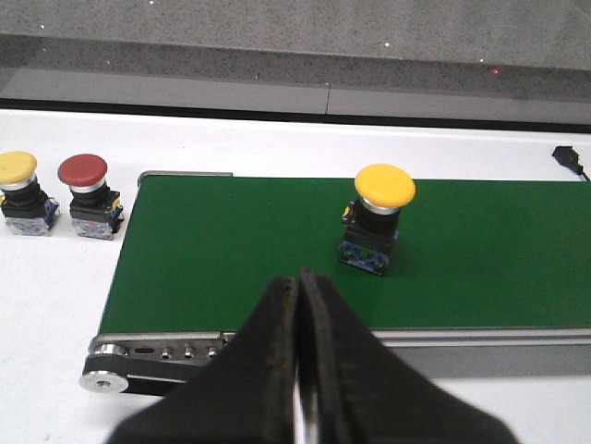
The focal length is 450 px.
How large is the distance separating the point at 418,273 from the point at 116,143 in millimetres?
372

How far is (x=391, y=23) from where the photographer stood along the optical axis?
1.904 ft

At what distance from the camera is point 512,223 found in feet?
1.24

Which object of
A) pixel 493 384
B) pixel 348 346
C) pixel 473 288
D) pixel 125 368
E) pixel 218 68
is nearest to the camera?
pixel 348 346

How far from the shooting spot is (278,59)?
0.52 meters

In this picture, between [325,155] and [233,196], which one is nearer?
[233,196]

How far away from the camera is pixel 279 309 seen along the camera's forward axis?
9.7 centimetres

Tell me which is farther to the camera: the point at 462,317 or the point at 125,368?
the point at 462,317

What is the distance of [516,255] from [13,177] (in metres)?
0.41

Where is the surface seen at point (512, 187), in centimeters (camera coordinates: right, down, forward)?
(19.5, -1.3, 41.1)

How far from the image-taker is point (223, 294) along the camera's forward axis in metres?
0.31

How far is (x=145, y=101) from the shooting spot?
56.4 centimetres

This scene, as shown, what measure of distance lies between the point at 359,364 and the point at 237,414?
0.02 m

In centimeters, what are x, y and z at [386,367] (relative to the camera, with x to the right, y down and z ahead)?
(1.5, 2.7, 7.4)

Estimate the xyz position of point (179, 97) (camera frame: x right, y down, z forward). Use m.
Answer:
(-0.144, -0.128, 0.560)

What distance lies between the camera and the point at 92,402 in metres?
0.32

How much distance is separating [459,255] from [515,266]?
0.04m

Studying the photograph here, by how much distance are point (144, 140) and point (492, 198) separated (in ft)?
1.25

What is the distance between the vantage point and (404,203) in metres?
0.29

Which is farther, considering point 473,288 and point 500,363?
point 500,363

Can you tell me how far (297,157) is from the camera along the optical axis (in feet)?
1.74

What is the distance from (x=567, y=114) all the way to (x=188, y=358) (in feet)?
1.84

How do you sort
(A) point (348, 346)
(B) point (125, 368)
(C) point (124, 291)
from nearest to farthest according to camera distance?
1. (A) point (348, 346)
2. (B) point (125, 368)
3. (C) point (124, 291)
